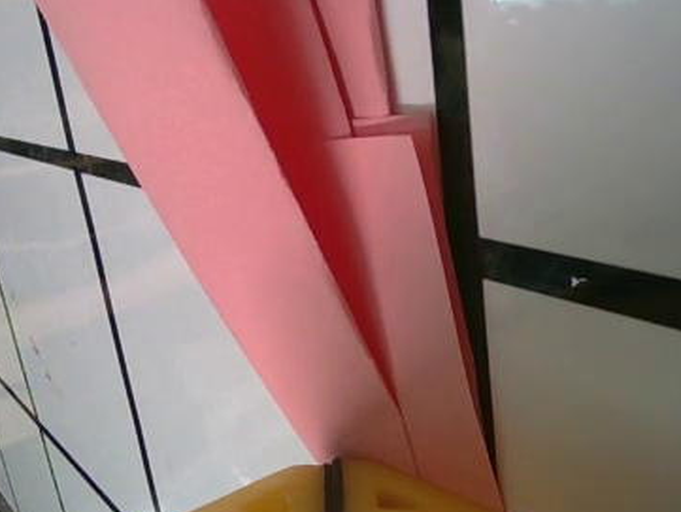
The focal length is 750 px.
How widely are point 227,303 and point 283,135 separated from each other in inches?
1.27

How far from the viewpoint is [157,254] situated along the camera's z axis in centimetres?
12.7

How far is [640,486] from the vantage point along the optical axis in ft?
0.20

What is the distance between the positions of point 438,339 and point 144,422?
0.10 m

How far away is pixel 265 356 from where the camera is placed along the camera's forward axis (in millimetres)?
98

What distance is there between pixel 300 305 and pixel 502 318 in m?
0.03

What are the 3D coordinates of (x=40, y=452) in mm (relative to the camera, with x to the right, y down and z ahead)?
(-108, 70, 266)

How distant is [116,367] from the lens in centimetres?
16.4

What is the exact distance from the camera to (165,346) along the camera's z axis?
0.14 meters

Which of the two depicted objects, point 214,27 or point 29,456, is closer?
point 214,27

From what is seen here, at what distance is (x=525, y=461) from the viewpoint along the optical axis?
0.236 ft

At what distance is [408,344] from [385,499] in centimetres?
1.8

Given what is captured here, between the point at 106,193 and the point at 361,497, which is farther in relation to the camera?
the point at 106,193

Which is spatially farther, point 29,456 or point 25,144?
point 29,456

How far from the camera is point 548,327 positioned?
0.212 feet

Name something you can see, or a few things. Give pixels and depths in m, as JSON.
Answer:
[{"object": "folded layers", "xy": [210, 110], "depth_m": 0.080}]

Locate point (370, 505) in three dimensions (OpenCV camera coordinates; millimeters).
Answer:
(3, 26, 79)

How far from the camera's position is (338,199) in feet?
0.24
